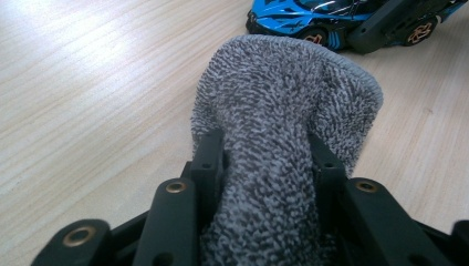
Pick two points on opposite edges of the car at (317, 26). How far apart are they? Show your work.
True size ≈ 13.7 cm
Edges: (247, 26), (435, 26)
Size in the image = 435 - 247 = 188 px
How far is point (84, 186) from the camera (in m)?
0.112
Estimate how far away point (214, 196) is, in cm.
7.0
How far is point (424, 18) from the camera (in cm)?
16.3
